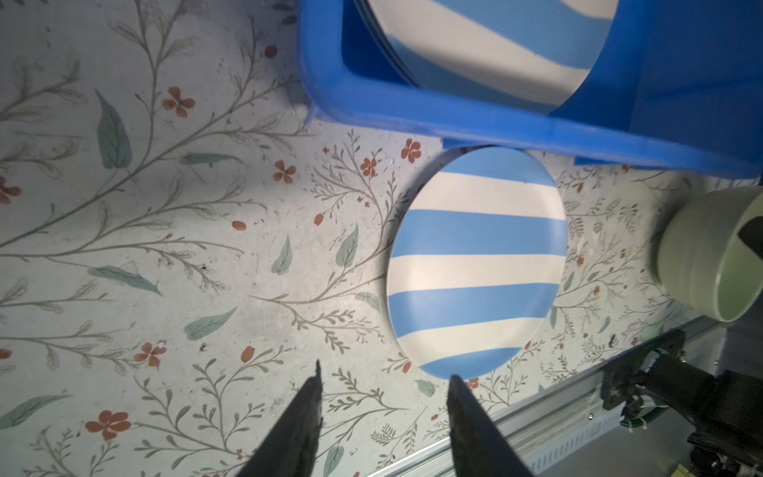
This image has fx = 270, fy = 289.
Question: The blue plastic bin @ (666, 105) would end up on which side, left or right, if the picture were turned through 180°?
Options: right | left
Answer: left

Question: If an object at the centre and the blue plastic bin @ (666, 105) were listed from right to left, would the blue plastic bin @ (666, 105) be listed before or after the centre object?
Options: before | after
Answer: before

